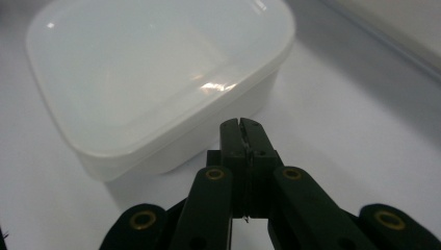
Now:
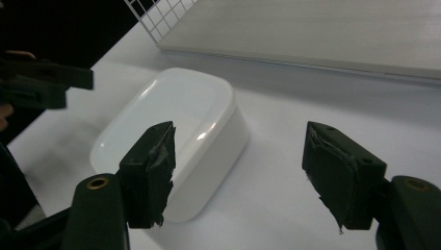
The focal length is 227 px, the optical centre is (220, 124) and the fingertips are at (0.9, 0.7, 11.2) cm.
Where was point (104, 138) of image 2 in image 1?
[54, 14]
